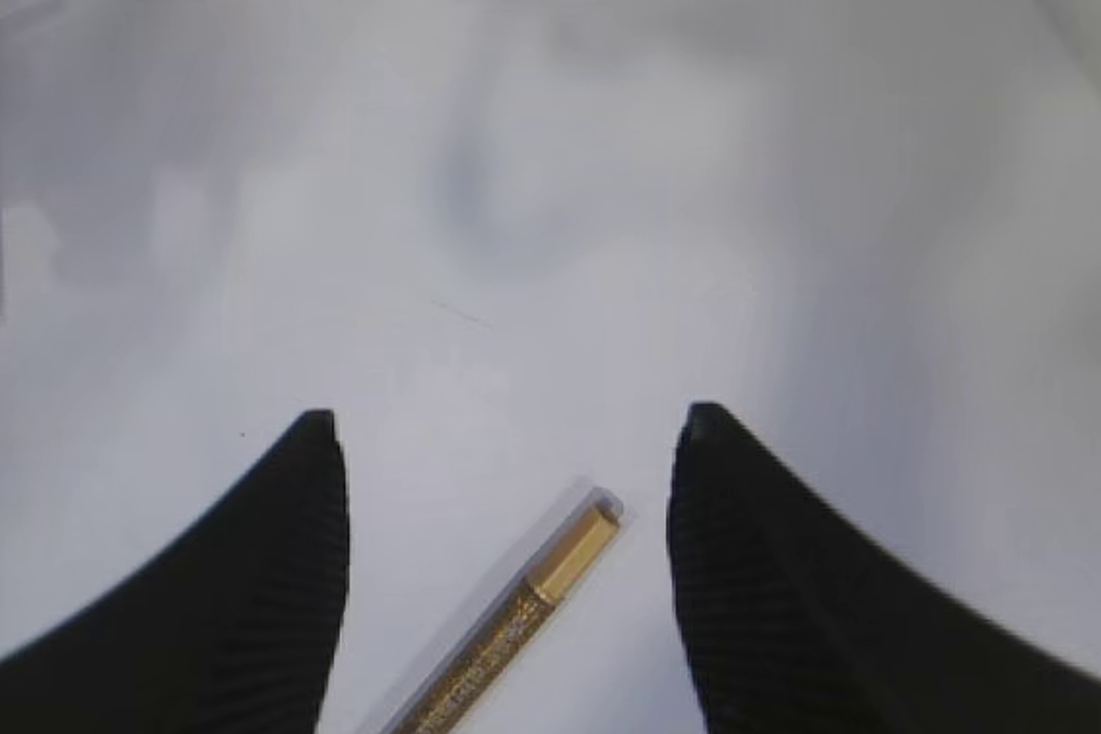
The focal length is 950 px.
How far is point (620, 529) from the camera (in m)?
0.308
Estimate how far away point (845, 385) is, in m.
0.297
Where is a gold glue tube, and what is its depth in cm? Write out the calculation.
Position in the image: (511, 628)
Edge pixels: (492, 612), (528, 642)
Apparent size = √((528 - 492)² + (642 - 612)²) = 47 px
Physical size ≈ 1.4 cm
Depth = focal length × physical size / apparent size = 950 × 1.4 / 47 = 28.3 cm
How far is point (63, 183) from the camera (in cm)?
31.0
